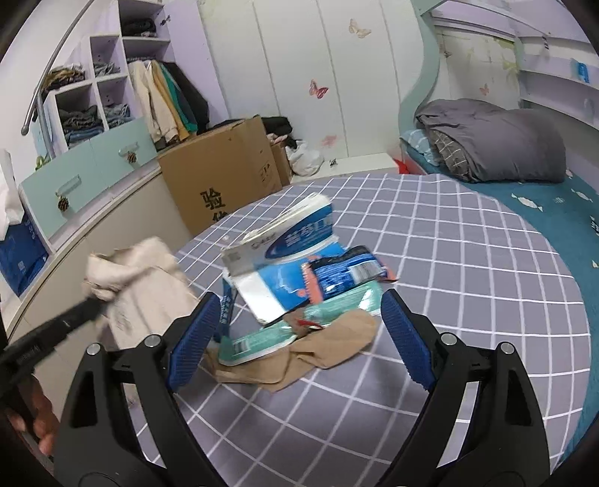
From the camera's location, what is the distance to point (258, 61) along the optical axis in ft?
3.855

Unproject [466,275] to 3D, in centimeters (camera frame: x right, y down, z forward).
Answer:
(16.3, 4.4, 18.1)

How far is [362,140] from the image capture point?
142.5 centimetres

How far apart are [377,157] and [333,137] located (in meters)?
0.316

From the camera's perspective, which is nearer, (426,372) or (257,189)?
(426,372)

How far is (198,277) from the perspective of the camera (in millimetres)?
283

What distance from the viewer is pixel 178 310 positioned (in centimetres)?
14.0

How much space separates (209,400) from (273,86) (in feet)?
5.125

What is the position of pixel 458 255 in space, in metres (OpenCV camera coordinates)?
(0.170, 0.026, 0.206)

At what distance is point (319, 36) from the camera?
104.8 centimetres

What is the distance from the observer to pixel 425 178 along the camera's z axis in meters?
0.359

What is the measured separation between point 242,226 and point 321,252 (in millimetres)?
180

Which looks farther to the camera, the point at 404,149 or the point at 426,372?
the point at 404,149

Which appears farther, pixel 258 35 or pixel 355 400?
pixel 258 35

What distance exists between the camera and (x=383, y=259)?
0.235m

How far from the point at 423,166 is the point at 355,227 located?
106.0 cm

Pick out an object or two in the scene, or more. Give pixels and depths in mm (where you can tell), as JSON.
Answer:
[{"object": "teal packet", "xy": [265, 342], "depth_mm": 179}, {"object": "blue wrapper", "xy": [348, 270], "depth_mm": 207}, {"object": "grey duvet", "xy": [498, 142]}]

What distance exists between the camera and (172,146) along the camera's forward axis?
109.1 cm
